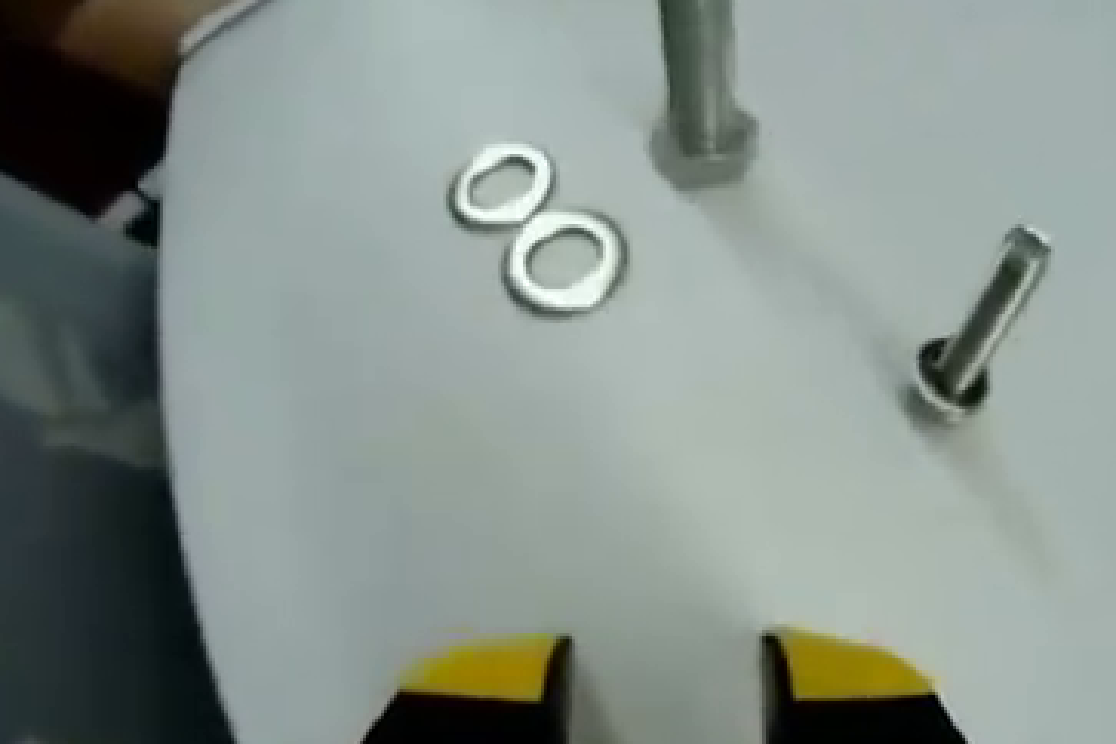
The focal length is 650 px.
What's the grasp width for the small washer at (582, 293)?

Best guess: 1.3 inches.

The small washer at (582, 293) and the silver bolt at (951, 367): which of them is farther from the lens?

The small washer is more distant.

